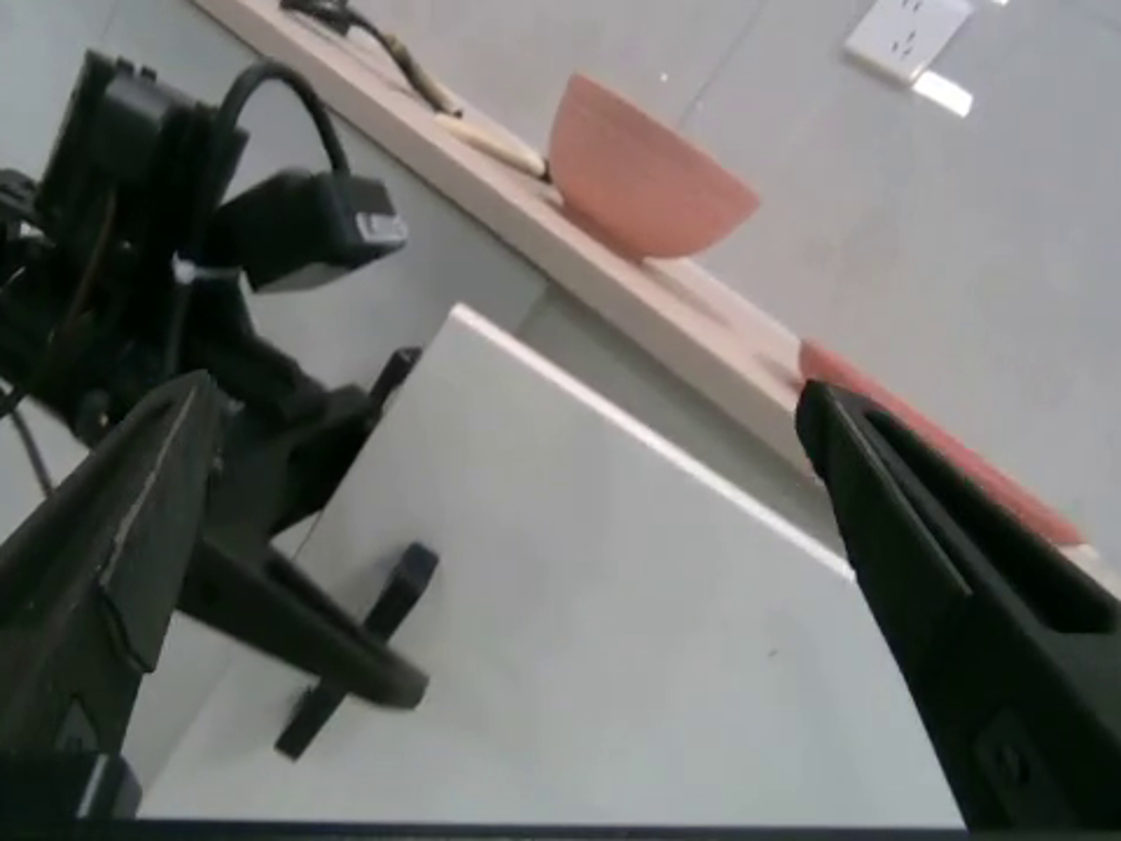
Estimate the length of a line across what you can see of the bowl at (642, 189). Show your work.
Real size ~ 12.4 cm
Edges: (551, 130), (719, 239)
Size in the image = sqrt((719 - 551)**2 + (239 - 130)**2) = 200 px
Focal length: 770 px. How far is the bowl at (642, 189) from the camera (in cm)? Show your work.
Depth = focal length * real size / size in the image = 770 * 12.4 / 200 = 47.7 cm
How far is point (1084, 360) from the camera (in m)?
0.74
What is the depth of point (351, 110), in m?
0.42
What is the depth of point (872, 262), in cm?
82.0
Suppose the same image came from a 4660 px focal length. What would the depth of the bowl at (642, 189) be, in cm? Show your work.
Depth = focal length * real size / size in the image = 4660 * 12.4 / 200 = 288.9 cm
